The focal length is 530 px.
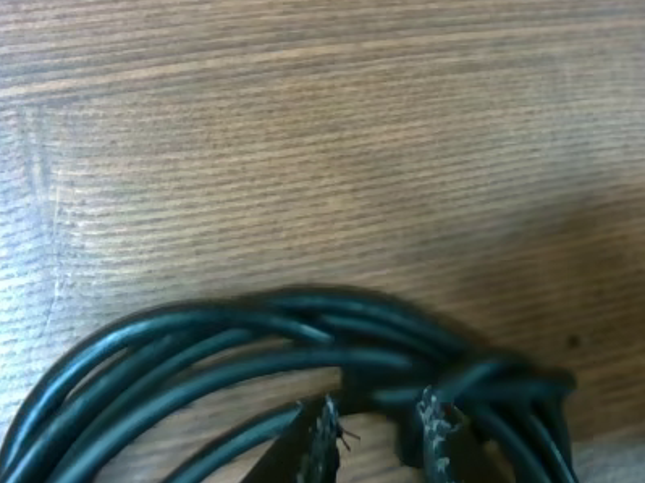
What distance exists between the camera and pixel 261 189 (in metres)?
0.129

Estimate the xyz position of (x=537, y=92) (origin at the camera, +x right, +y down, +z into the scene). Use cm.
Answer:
(6.1, -4.2, 14.2)

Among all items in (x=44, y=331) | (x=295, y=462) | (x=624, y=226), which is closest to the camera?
(x=295, y=462)

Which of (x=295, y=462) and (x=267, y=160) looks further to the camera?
(x=267, y=160)

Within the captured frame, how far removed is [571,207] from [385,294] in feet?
0.195

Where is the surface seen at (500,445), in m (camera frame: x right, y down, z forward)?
(0.044, 0.050, 0.124)

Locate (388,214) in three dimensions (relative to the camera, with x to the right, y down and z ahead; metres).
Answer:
(0.017, -0.007, 0.133)

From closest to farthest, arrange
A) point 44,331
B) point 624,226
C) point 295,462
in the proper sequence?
point 295,462 < point 44,331 < point 624,226

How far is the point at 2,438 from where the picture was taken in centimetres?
11.7

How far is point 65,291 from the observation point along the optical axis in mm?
121

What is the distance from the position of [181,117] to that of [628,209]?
0.124m

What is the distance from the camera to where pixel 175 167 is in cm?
12.7

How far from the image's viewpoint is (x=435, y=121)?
137mm

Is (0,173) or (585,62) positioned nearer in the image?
(0,173)

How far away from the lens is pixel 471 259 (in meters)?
0.135

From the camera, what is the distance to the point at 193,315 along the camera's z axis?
0.388ft

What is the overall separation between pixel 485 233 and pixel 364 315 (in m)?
0.040

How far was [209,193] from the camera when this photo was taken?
0.127m

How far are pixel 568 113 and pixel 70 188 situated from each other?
0.424 feet

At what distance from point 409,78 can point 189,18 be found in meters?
0.056

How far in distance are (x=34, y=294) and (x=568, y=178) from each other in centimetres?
13.5

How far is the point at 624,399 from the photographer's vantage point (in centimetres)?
13.7

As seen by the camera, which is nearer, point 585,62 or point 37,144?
point 37,144
